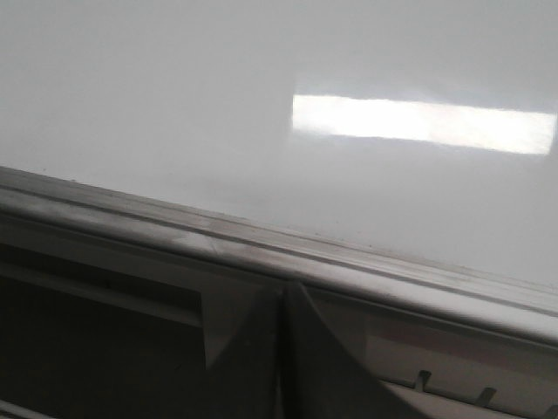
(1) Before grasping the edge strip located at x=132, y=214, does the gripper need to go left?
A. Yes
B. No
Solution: A
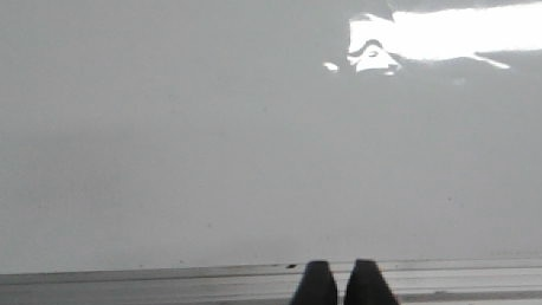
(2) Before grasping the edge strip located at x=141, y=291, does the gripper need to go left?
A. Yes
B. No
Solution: A
